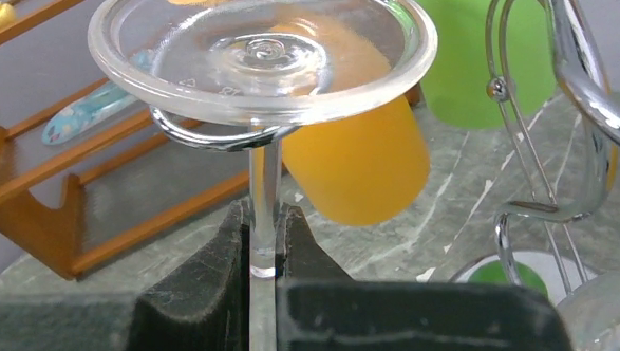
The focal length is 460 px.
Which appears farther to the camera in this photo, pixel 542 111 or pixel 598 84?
pixel 542 111

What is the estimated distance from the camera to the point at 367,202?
0.854 feet

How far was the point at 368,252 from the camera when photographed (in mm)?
460

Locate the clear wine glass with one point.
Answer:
(262, 40)

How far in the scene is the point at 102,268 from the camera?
1.857 feet

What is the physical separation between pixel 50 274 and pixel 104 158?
0.182m

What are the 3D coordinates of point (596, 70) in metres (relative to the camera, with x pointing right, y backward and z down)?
(0.090, -0.146, -0.033)

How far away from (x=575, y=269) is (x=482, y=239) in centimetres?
8.2

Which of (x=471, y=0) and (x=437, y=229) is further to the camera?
(x=437, y=229)

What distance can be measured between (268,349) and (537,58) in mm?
322

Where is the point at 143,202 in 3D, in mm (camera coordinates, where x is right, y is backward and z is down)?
(-224, -605, 36)

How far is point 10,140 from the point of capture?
54.1cm

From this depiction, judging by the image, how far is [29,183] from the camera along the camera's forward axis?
45.9 cm

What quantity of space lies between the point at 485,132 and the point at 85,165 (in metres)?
0.558

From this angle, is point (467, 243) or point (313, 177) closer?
point (313, 177)

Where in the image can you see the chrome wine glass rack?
[574,89]

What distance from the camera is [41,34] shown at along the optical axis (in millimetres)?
590

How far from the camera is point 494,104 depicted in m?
0.265

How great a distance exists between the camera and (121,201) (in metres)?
0.621
